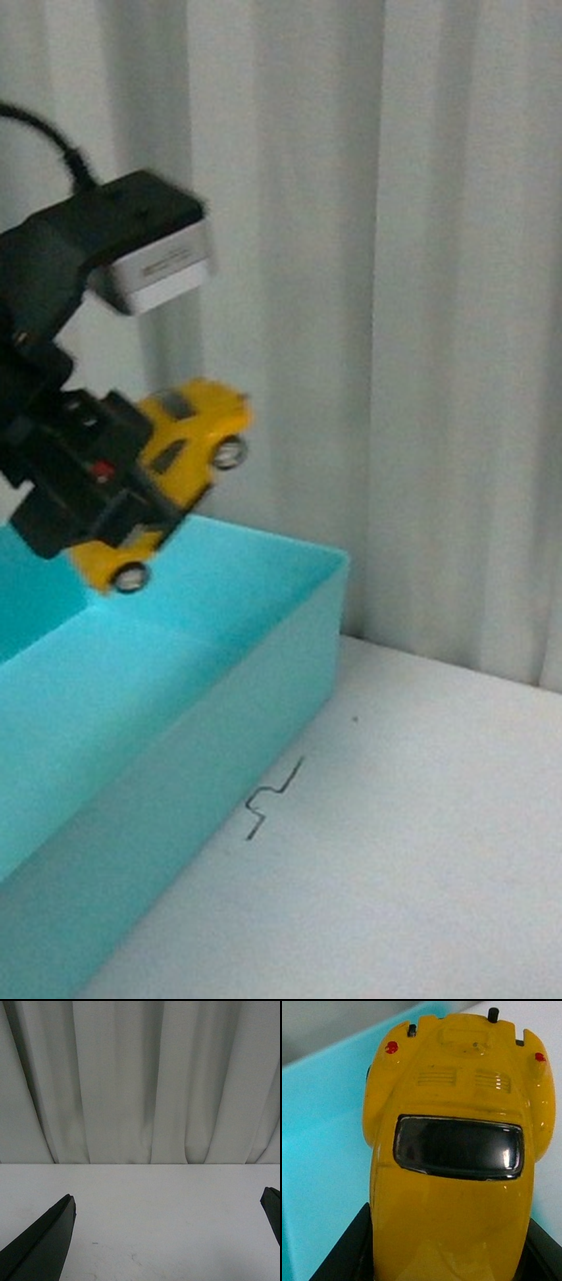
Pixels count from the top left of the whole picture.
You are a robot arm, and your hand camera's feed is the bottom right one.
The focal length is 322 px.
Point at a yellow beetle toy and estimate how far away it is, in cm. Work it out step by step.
Position in the image: (457, 1173)
Edges: (372, 1163), (534, 1163)
Apparent size = 534 − 372 = 162 px
True size ≈ 3.5 cm
Distance = focal length × true size ÷ apparent size = 322 × 3.5 ÷ 162 = 7.0 cm
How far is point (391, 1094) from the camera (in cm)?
7.5
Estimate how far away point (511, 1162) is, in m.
0.066
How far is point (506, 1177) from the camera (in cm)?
6.6
